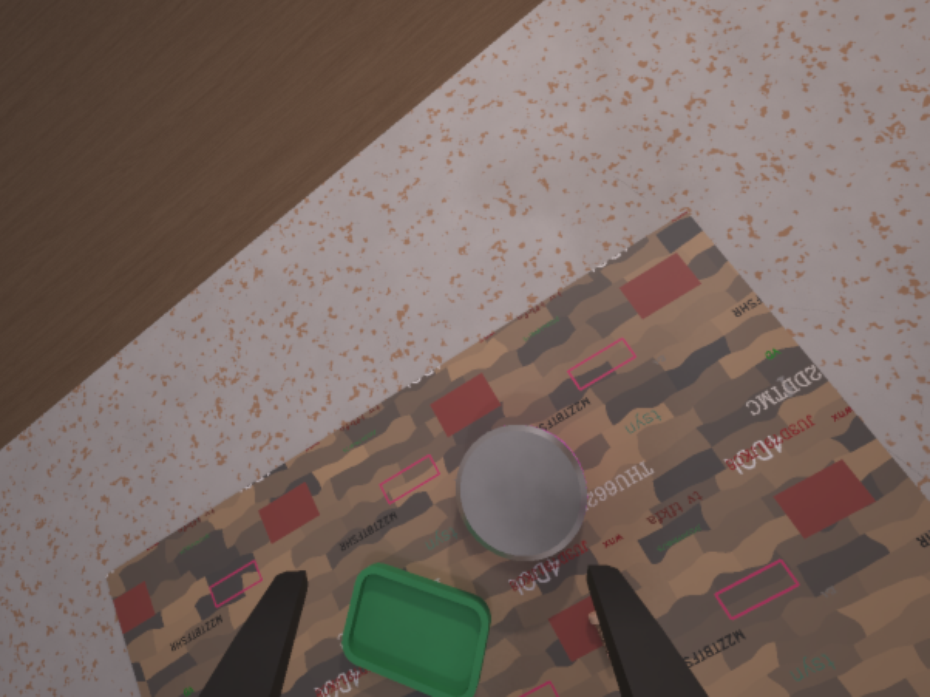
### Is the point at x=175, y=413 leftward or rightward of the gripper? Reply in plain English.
To reach the point at x=175, y=413, the hand has to go left.

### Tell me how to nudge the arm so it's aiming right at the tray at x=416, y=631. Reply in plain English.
The horizontal and vertical correction to target the tray at x=416, y=631 is 16mm to the left and 230mm down.

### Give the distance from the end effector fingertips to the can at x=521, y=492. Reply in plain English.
The distance from the fingertips to the can at x=521, y=492 is 211mm.

